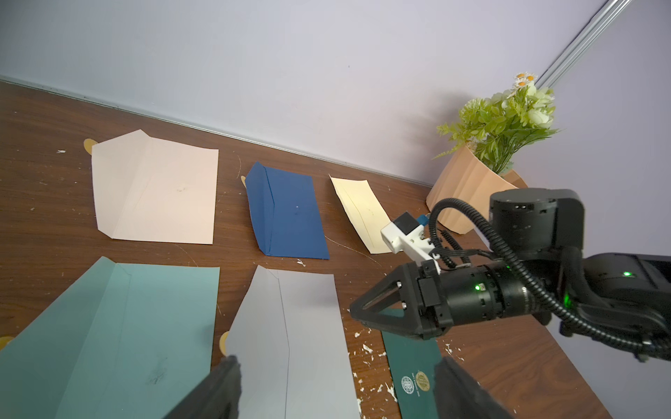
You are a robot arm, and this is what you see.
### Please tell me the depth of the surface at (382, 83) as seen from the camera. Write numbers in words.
fifty-four centimetres

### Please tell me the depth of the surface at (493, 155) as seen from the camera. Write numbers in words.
fifty-six centimetres

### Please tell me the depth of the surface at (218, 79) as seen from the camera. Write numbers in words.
forty-six centimetres

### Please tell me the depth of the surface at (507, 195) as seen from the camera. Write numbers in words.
twenty-two centimetres

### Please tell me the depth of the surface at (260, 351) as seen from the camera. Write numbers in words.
twenty-eight centimetres

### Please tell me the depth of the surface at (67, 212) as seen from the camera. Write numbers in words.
twenty-nine centimetres

